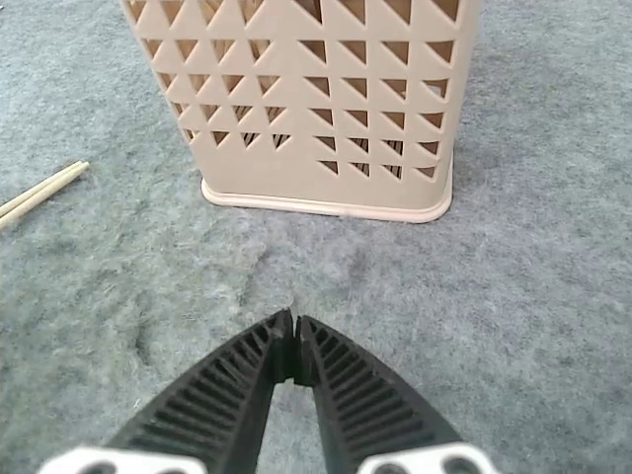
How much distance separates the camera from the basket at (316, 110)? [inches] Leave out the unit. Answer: 7.6
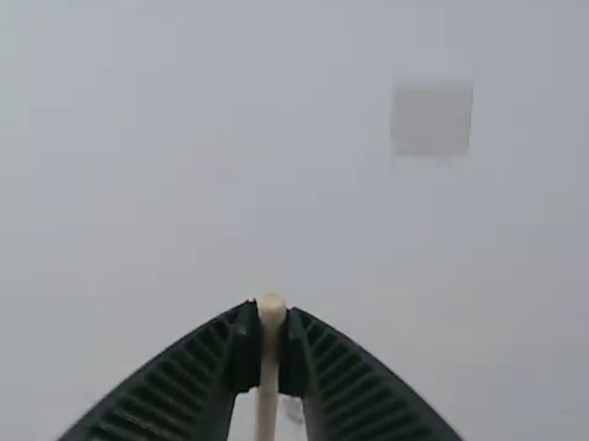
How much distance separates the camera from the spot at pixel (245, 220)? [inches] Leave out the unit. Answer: 16.9
